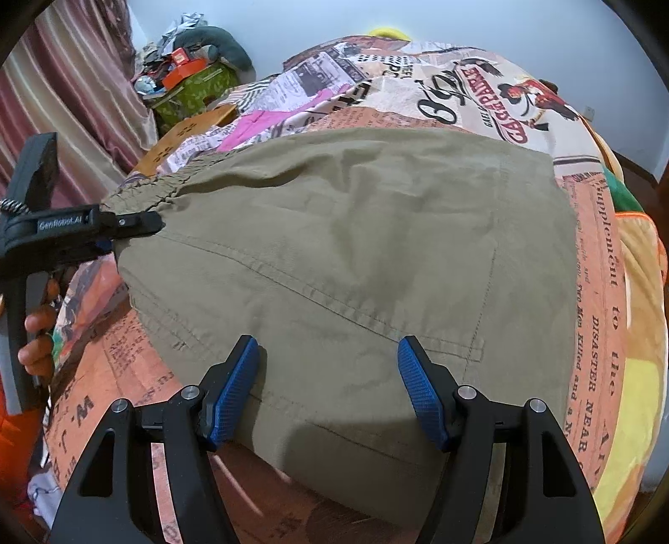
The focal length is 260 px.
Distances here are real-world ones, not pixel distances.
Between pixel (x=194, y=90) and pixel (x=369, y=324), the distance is 160.5 cm.
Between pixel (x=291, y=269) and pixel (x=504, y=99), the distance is 45.8 cm.
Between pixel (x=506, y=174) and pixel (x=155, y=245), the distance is 28.7 cm.
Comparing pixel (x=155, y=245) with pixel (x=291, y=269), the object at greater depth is pixel (x=155, y=245).
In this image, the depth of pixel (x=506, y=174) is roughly 17.6 cm.
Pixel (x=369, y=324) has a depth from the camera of 11.8 cm.
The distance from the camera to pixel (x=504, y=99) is 29.6 cm.
